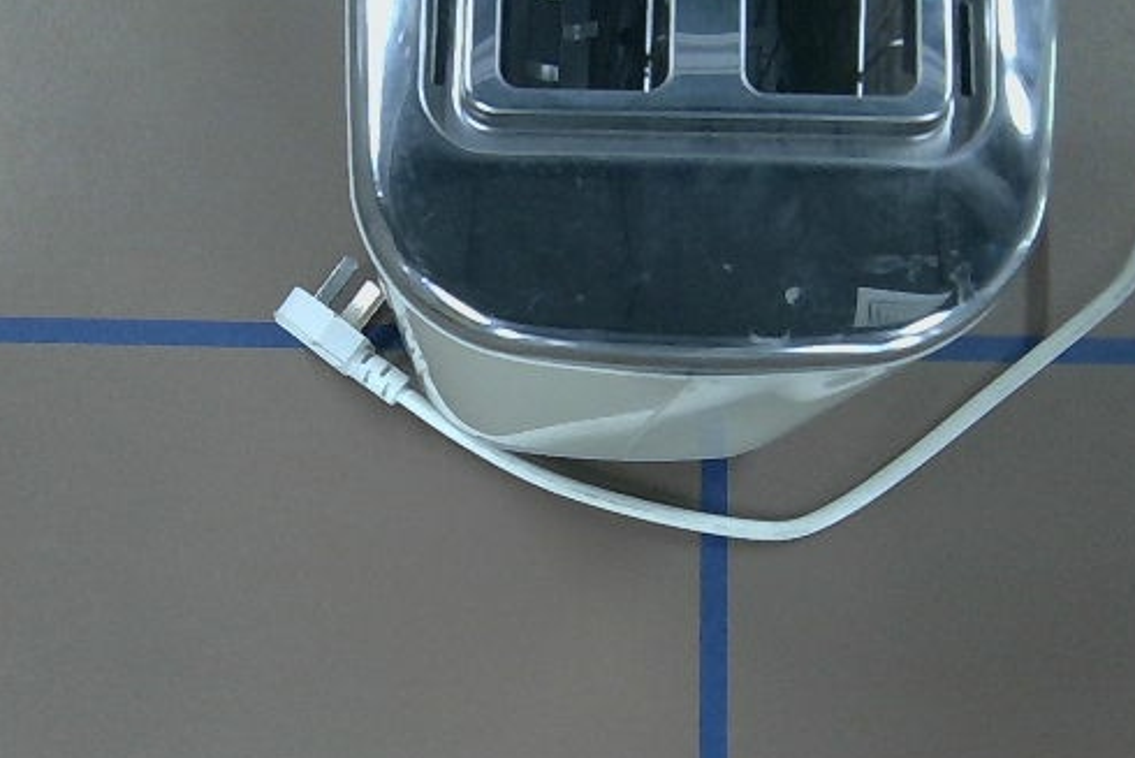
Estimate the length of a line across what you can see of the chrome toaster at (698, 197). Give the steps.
Real size ≈ 14.4 cm
Edges: (353, 197), (1043, 197)
Size in pixels = 1043 − 353 = 690 px
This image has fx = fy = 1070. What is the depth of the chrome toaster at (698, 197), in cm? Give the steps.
Depth = focal length × real size / size in pixels = 1070 × 14.4 / 690 = 22.3 cm
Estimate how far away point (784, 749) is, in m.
0.388
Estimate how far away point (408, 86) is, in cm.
22.7
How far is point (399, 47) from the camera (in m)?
0.229
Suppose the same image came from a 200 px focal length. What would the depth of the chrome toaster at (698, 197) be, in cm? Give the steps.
Depth = focal length × real size / size in pixels = 200 × 14.4 / 690 = 4.2 cm
